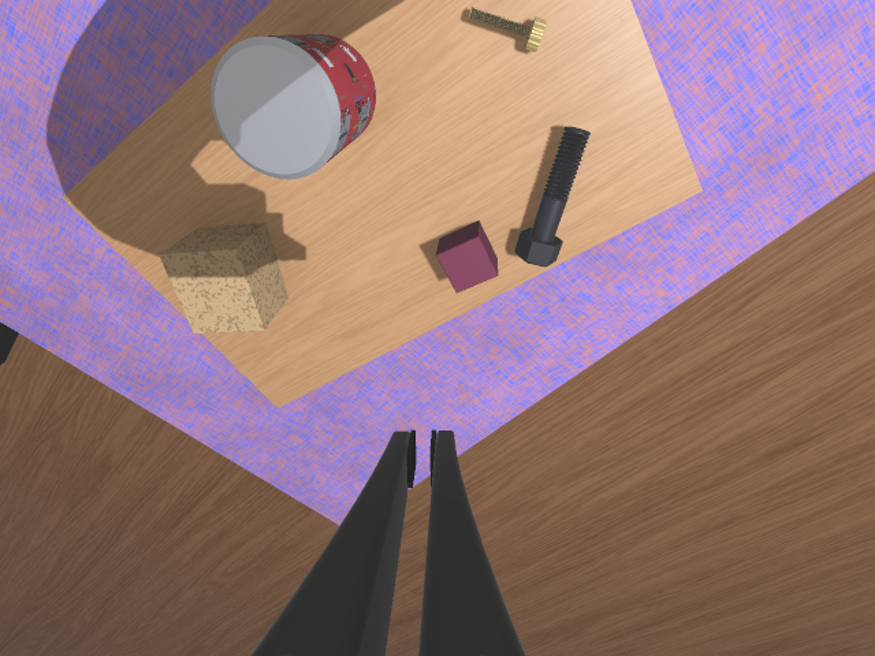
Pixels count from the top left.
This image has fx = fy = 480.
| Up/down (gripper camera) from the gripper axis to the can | up |
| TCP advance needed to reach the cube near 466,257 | 23 centimeters |
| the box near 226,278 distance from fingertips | 29 centimeters |
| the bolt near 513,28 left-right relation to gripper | right |
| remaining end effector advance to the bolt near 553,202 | 23 centimeters |
